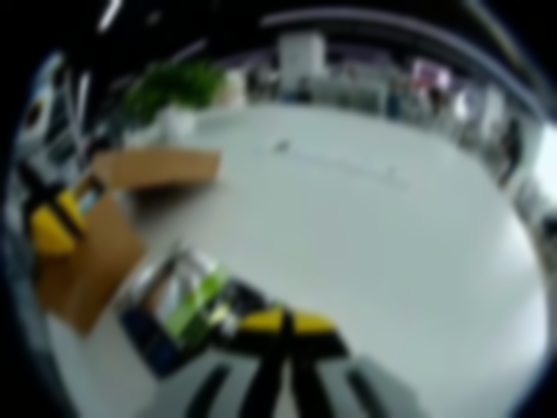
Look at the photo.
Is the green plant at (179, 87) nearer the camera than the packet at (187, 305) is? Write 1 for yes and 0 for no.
0
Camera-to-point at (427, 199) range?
Approx. 21.6 cm
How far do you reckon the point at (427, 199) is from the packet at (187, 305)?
Approx. 32.4 cm
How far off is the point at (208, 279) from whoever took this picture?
Approx. 14.5 cm
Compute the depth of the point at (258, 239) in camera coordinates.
Approx. 17.9 cm
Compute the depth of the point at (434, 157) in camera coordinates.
Approx. 34.3 cm
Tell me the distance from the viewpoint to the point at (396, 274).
Approx. 14.1 cm
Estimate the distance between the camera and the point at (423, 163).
Approx. 30.7 cm
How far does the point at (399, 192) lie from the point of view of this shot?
Approx. 22.7 cm
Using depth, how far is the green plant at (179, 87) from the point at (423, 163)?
Approx. 70.7 cm
